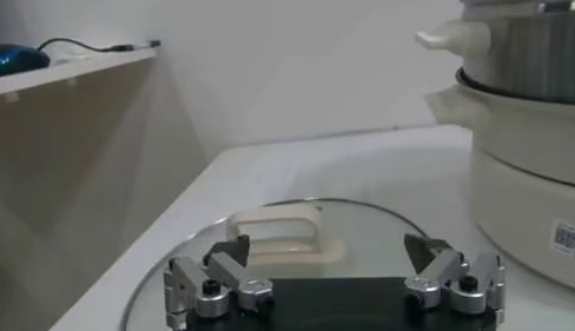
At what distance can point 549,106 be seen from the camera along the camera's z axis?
23.7cm

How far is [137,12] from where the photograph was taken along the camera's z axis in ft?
2.33

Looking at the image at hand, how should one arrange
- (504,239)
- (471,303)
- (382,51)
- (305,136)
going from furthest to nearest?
(305,136) > (382,51) > (504,239) > (471,303)

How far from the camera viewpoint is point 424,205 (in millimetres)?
434

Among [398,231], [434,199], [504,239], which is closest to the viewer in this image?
[504,239]

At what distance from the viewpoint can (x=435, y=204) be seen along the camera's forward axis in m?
0.43

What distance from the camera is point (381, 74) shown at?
661 mm

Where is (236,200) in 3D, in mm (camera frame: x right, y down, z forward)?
(-69, 48, 534)

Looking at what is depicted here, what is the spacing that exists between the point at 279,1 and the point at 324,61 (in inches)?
4.99

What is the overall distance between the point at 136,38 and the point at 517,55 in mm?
668

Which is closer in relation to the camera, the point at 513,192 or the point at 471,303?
the point at 471,303

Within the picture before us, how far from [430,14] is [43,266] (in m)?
1.03

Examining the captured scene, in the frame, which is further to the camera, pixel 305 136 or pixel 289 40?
pixel 305 136

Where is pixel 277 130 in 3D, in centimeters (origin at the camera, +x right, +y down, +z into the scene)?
(-1.8, -6.7, 73.5)

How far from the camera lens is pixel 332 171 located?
0.57 m

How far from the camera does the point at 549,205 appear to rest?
0.26m

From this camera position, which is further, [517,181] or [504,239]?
[504,239]

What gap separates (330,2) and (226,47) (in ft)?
0.66

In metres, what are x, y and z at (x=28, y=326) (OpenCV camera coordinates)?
(-0.678, 0.423, 1.061)

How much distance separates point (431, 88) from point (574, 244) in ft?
1.45

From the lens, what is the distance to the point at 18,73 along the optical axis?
47.4 centimetres

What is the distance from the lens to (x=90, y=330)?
349 millimetres

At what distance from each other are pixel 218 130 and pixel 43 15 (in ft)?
1.31
